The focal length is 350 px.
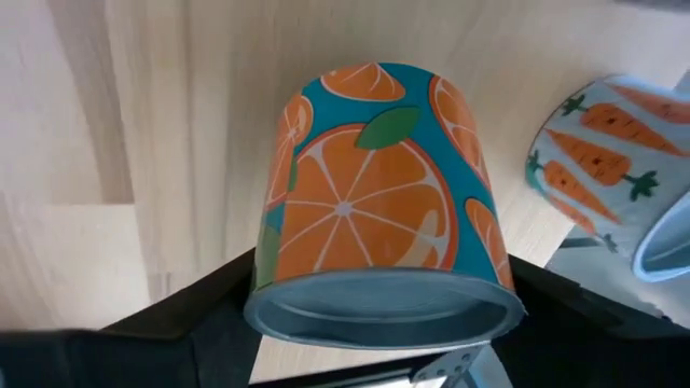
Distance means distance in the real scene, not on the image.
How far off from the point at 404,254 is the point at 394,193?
0.013 metres

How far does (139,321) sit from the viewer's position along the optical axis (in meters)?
0.061

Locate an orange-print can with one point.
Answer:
(376,194)

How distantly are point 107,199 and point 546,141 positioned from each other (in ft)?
0.664

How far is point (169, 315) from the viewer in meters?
0.063

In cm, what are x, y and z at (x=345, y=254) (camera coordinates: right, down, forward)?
(0.0, 1.0, 6.3)

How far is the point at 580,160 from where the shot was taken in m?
0.136

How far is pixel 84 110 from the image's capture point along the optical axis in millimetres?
143

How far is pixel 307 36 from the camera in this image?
0.375 feet

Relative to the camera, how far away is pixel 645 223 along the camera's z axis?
0.378 feet

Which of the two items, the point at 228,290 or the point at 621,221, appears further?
the point at 621,221

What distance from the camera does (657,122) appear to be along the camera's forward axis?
0.119 metres

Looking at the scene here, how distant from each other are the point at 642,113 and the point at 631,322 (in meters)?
0.097

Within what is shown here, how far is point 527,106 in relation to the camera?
0.153 meters

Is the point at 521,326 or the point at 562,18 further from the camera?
the point at 562,18

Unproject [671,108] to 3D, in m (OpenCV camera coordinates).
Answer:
(0.113, -0.030, 0.121)

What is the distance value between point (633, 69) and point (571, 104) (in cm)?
3.9

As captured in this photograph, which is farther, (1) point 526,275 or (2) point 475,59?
(2) point 475,59
